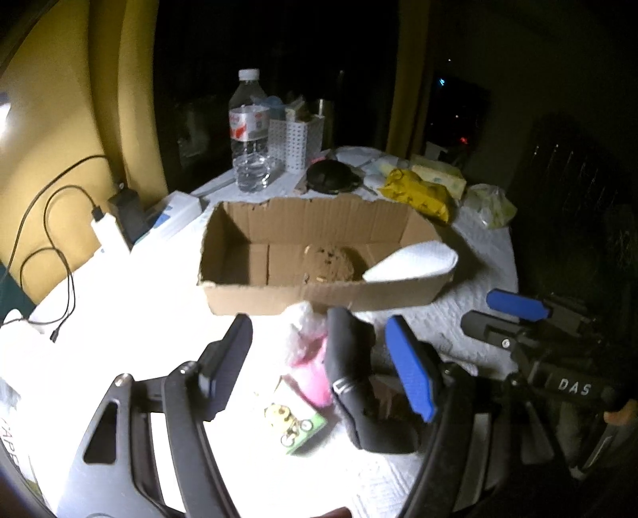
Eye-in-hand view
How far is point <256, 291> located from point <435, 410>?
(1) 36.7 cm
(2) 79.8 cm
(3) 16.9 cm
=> 3
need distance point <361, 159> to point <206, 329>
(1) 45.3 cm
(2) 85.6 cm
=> 1
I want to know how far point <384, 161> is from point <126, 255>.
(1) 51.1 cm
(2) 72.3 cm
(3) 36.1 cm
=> 1
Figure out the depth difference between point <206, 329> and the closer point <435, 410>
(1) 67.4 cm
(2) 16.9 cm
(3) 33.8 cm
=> 2
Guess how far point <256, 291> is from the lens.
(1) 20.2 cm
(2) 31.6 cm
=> 1
